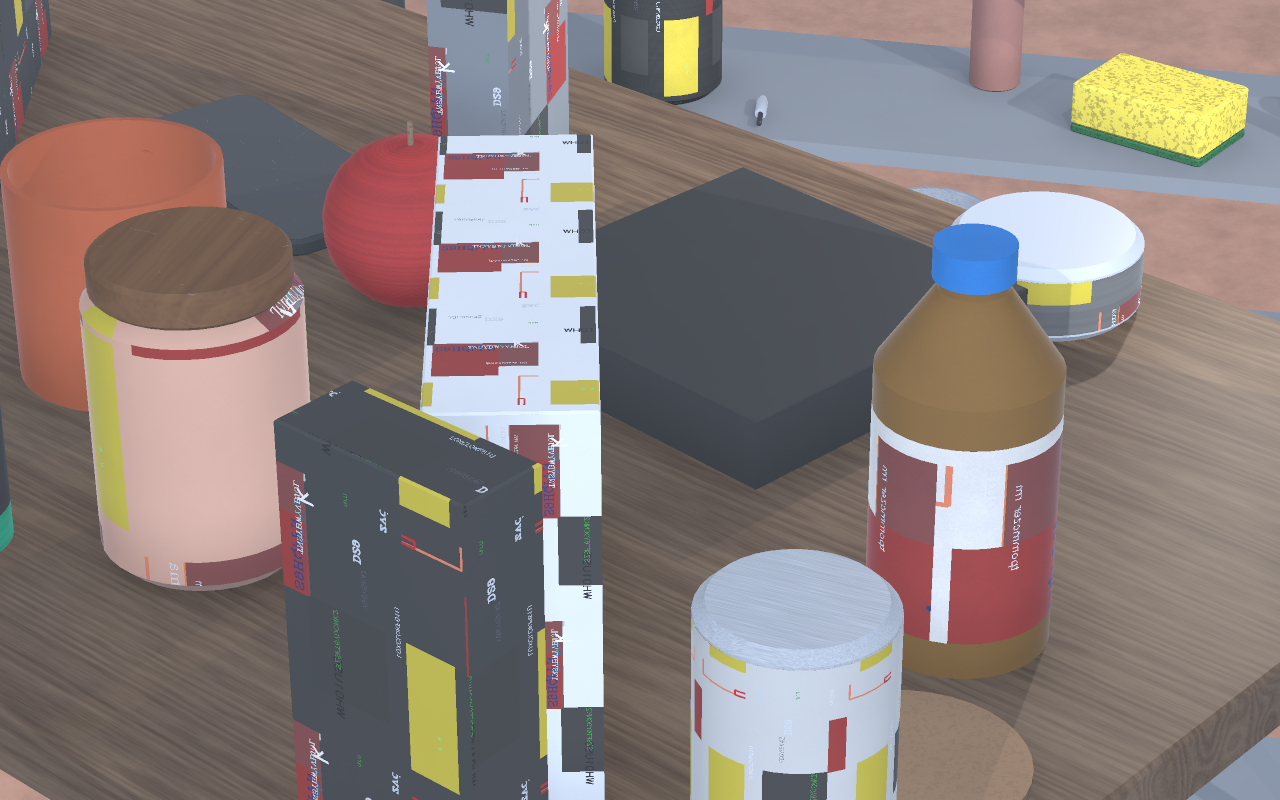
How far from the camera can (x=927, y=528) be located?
3.909 ft

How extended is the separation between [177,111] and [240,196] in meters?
0.123

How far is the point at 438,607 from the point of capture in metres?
1.017

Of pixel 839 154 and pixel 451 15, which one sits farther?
pixel 839 154

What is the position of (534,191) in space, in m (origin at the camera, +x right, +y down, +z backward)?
(-0.038, -0.075, -1.203)

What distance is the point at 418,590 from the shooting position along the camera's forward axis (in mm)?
1020

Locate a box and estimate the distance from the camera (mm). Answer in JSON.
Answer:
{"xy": [750, 322], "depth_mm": 1393}

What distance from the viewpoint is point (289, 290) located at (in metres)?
1.246

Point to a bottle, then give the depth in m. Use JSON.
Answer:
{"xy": [967, 464], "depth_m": 1.175}

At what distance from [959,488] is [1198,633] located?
12.8 centimetres

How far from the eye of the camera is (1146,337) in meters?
1.449

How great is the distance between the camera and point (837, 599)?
3.409 ft

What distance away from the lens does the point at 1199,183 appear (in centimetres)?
235.7

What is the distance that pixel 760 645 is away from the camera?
101.7 centimetres

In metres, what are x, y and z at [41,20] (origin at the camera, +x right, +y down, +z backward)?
(-0.306, -0.194, -1.712)

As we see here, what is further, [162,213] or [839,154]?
[839,154]

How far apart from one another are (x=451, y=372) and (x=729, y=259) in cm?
37.6

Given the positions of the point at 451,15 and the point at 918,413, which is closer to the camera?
the point at 918,413

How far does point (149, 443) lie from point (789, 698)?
1.060ft
